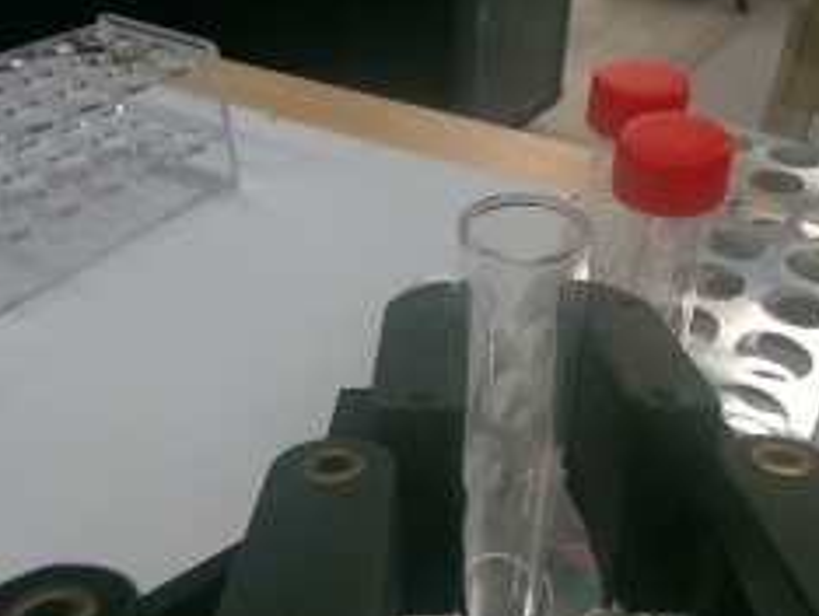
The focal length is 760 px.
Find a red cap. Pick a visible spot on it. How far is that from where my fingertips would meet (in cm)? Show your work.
Where the fingertips would meet: at (517, 401), depth ≈ 11.2 cm
Red cap: at (673, 159), depth ≈ 13.2 cm
Forward = object depth - fingertip depth = 13.2 - 11.2 = 2.0 cm
Right of the fingertips ≈ 2.9 cm
Down from the fingertips ≈ -4.1 cm
Straight-line distance = √(forward² + right² + down²) = √(2.0² + 2.9² + (-4.1)²) = 5.4 cm
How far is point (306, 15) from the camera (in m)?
1.372
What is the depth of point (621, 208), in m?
0.144
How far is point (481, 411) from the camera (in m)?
0.094
